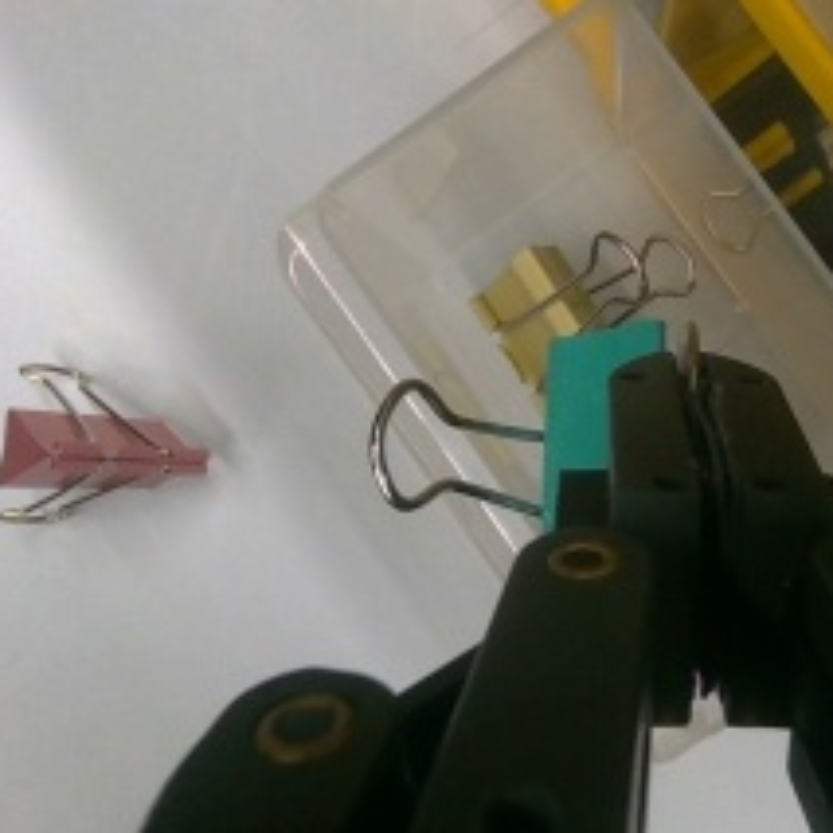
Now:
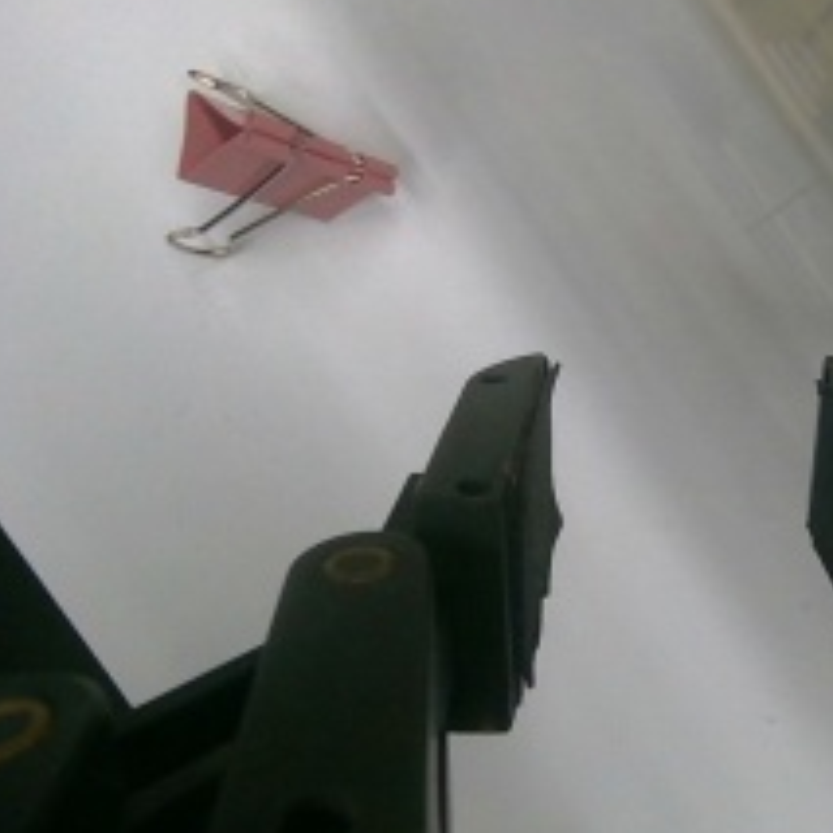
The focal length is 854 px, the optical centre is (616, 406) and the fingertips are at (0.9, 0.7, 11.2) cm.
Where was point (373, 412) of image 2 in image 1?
[194, 656]
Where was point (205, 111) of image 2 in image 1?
[20, 435]
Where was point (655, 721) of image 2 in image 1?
out of view
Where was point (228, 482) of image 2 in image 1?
[58, 726]
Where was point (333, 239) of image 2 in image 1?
[157, 503]
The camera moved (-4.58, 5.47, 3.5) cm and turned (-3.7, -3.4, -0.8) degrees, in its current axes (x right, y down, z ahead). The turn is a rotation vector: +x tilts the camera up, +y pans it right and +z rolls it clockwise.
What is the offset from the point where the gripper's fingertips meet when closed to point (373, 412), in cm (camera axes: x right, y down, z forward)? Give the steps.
Match in image 1: (194, 656)
Lens distortion: small
Without the rotation = (194, 656) rotated by (3.7, 3.4, 0.8) degrees = (259, 586)
Disparity in y = 586 - 412 = 174 px
Pixels from centre = 586 - 406 = 180 px
Depth = (focal length · move down - pixels from centre · move ahead) / disparity = (854 · 5.47 - 180 · 3.5) / 174 = (4671.38 - 630) / 174 = 4041.38 / 174 = 23.2 cm
Right of the camera = (x - centre x) · depth / focal length = (373 - 616) · 23.2 / 854 = -6.6 cm
Down from the camera = (y - centre y) · depth / focal length = (412 - 406) · 23.2 / 854 = 0.2 cm
Offset = (right, down, depth) - fingertips = (-6.6, 0.2, 23.2) - (0.9, 0.7, 11.2) = (-7.5, -0.5, 12.0) cm
Would closing now pinch that exact spot? no
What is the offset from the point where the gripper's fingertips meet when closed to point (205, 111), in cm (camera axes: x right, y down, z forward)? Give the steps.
Match in image 1: (20, 435)
Lens distortion: small
Without the rotation = (20, 435) rotated by (3.7, 3.4, 0.8) degrees = (92, 372)
Disparity in y = 372 - 111 = 261 px
Pixels from centre = 372 - 406 = -34 px
Depth = (focal length · move down - pixels from centre · move ahead) / disparity = (854 · 5.47 - (-34) · 3.5) / 261 = (4671.38 - (-119)) / 261 = 4790.38 / 261 = 18.4 cm
Right of the camera = (x - centre x) · depth / focal length = (205 - 616) · 18.4 / 854 = -8.9 cm
Down from the camera = (y - centre y) · depth / focal length = (111 - 406) · 18.4 / 854 = -6.4 cm
Offset = (right, down, depth) - fingertips = (-8.9, -6.4, 18.4) - (0.9, 0.7, 11.2) = (-9.8, -7.1, 7.2) cm
Would closing now pinch that exact spot? no
